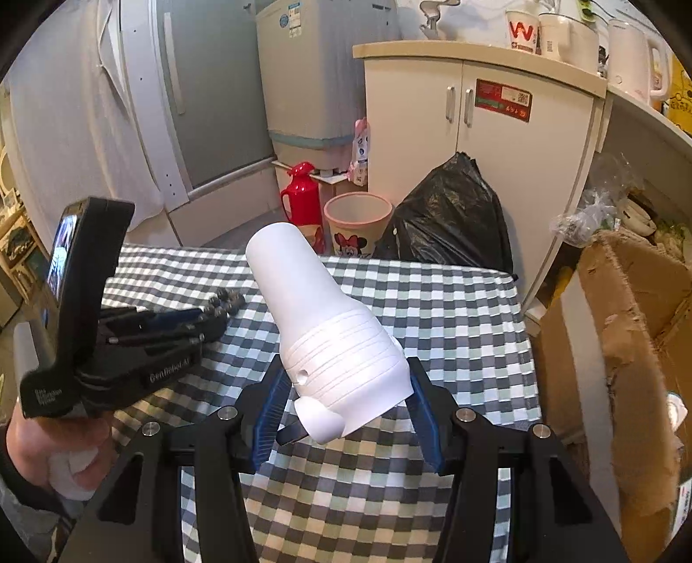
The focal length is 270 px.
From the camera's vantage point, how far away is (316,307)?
10.5cm

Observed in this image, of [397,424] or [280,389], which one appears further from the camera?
[397,424]

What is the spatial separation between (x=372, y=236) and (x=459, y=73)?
1.893 ft

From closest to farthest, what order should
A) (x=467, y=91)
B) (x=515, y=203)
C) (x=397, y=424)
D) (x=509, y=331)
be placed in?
(x=397, y=424) < (x=509, y=331) < (x=467, y=91) < (x=515, y=203)

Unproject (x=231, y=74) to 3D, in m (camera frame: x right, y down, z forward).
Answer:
(-0.509, -0.929, 0.867)

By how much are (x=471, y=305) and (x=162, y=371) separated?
0.751 feet

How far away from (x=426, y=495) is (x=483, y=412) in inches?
2.58

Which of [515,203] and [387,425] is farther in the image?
[515,203]

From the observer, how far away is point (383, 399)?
0.09 meters

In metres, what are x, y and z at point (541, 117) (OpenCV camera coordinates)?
(0.434, -0.373, 0.403)

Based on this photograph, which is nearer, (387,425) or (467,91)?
(387,425)

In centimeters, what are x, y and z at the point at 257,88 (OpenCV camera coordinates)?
(-41.0, -90.5, 98.1)

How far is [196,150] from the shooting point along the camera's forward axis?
38.99 inches

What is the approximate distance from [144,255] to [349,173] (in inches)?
33.20

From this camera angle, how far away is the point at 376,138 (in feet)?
2.71

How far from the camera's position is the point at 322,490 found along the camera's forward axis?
0.12 meters

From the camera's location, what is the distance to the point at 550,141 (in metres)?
0.42

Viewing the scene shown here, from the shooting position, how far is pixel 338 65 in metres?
0.71

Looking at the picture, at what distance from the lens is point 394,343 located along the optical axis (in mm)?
108

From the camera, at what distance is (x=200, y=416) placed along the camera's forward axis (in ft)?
0.52

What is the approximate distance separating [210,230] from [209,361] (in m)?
1.24

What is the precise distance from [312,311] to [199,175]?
4.208ft

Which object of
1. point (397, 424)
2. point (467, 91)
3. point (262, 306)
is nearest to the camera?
point (397, 424)
